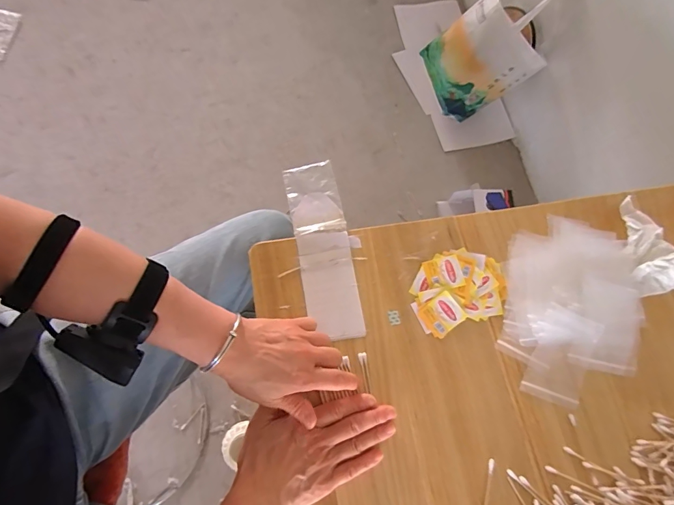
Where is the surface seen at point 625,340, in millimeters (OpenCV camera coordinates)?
(354, 109, 495)

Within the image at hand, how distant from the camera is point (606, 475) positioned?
45.5 cm

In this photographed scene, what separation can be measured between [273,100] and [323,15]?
2.735 ft

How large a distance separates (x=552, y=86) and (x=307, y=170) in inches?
43.15

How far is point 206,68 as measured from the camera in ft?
6.458

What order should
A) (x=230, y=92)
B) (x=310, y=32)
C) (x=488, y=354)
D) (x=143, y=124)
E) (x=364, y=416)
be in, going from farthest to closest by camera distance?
(x=310, y=32) → (x=230, y=92) → (x=143, y=124) → (x=488, y=354) → (x=364, y=416)

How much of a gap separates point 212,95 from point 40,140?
0.671 metres

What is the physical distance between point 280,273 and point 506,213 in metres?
0.327

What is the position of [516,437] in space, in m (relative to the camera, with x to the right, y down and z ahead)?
(0.206, 0.214, 0.460)

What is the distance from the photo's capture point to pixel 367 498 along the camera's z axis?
1.390 ft

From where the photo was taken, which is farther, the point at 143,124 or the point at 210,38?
the point at 210,38

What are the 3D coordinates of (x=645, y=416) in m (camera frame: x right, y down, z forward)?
(0.369, 0.197, 0.483)

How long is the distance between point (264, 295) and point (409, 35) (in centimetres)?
181.5

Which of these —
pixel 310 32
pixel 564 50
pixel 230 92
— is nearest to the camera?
pixel 564 50

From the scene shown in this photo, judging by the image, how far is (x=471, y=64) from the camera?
133.1 cm

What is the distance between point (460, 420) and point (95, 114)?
5.592 feet

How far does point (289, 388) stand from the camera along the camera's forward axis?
1.282 ft

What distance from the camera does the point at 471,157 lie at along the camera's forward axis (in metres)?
1.432

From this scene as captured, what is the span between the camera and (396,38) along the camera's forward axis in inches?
73.78

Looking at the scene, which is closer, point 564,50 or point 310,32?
point 564,50

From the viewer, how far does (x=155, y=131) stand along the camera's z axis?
1491 millimetres

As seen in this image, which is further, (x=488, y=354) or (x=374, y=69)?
(x=374, y=69)

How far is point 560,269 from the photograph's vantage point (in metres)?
0.502
